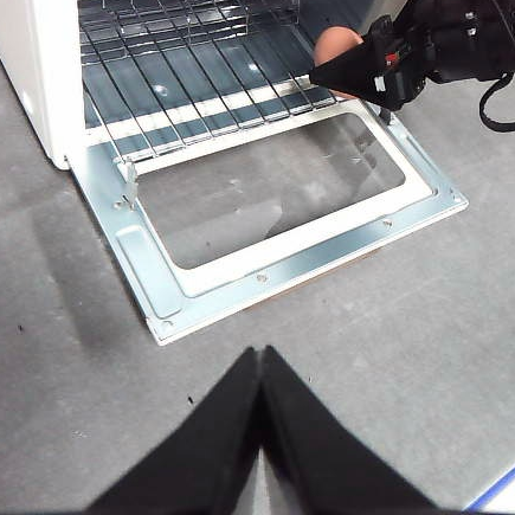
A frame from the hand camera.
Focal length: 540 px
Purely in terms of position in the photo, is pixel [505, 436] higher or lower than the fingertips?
Lower
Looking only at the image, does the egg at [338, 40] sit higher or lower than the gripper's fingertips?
Higher
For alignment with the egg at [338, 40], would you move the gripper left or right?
Right
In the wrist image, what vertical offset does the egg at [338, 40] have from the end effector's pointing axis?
Up by 0.063 m
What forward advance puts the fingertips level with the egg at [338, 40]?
Roughly 0.371 m
